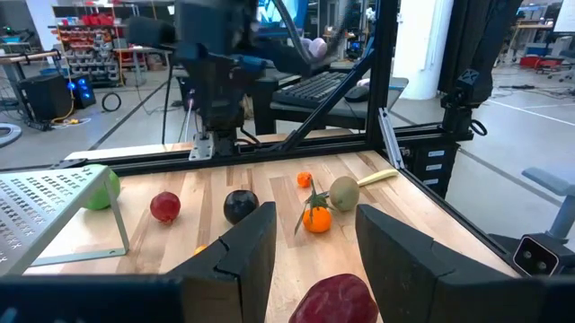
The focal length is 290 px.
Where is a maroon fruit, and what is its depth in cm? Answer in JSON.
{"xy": [164, 205], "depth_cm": 46.8}
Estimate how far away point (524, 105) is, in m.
4.055
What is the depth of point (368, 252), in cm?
9.3
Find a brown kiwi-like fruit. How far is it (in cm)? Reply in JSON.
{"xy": [344, 189], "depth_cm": 48.6}
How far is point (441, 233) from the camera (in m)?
0.434
